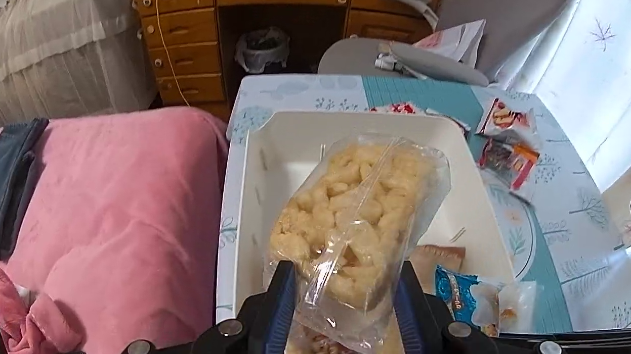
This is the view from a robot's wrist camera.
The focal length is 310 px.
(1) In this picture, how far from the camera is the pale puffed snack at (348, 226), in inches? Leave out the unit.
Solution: 4.8
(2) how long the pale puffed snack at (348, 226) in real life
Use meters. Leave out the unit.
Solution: 0.094
